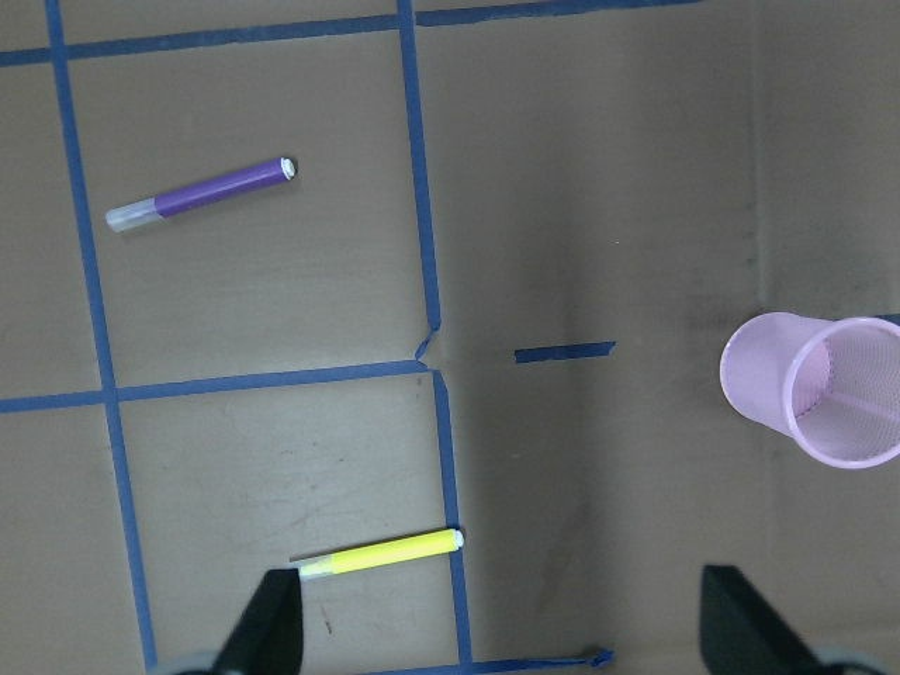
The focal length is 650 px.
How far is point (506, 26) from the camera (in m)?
0.45
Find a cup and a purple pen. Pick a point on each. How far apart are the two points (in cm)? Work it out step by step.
Cup: at (817, 380), depth ≈ 47.2 cm
Purple pen: at (273, 172), depth ≈ 44.9 cm
Difference across the image ≈ 41.5 cm
Depth difference = 47.2 − 44.9 = 2.3 cm
Straight-line distance = √(difference across the image² + depth difference²) = √(41.5² + 2.3²) = 41.6 cm
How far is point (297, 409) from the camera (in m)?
0.48
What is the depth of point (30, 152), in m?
0.45
